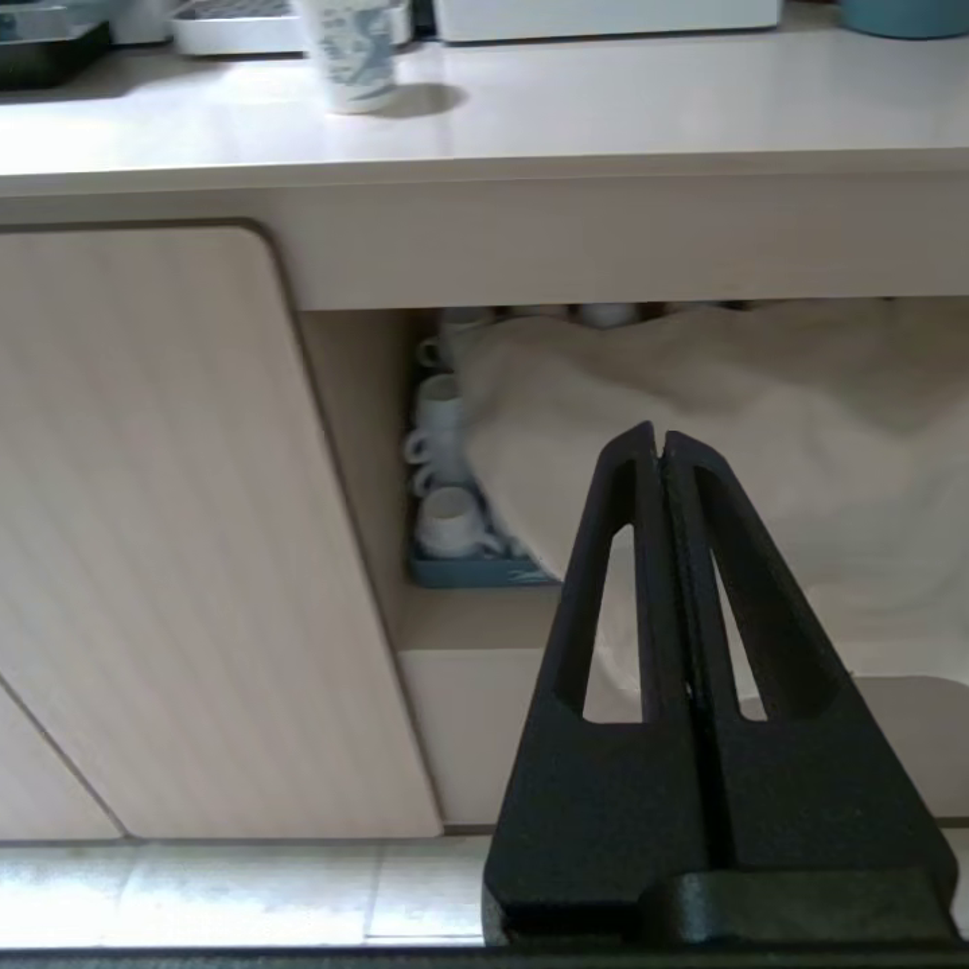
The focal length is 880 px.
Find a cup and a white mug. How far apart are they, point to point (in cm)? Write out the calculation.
Cup: pixel (454, 536), depth ~ 89.7 cm
White mug: pixel (429, 354), depth ~ 95.0 cm
Gap in the image plane ~ 19.8 cm
Depth gap = 95.0 - 89.7 = 5.3 cm
Straight-line distance = sqrt(gap in the image plane**2 + depth gap**2) = sqrt(19.8**2 + 5.3**2) = 20.5 cm
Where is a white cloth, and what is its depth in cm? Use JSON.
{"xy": [944, 432], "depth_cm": 80.3}
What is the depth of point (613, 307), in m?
0.91
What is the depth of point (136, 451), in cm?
67.8
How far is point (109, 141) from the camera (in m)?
0.57
